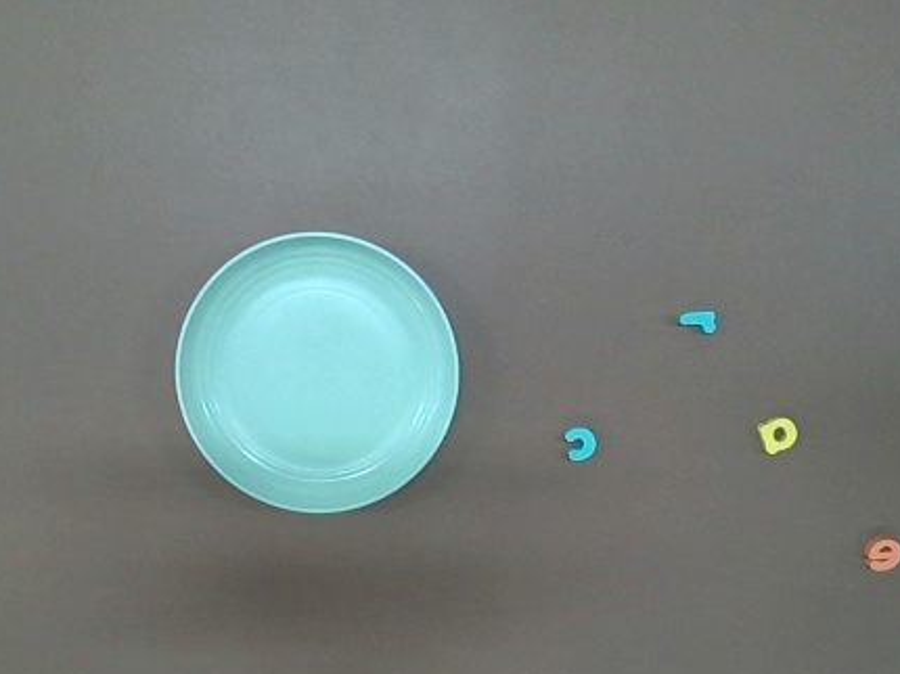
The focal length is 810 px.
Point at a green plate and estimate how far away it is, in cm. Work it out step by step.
Location: (319, 365)
Edges: (176, 372), (457, 372)
Size in pixels = 457 - 176 = 281 px
Actual size: about 19.6 cm
Distance from the camera = focal length * actual size / size in pixels = 810 * 19.6 / 281 = 56.5 cm
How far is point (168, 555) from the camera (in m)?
0.622
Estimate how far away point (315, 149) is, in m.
0.560
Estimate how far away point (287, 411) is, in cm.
59.1
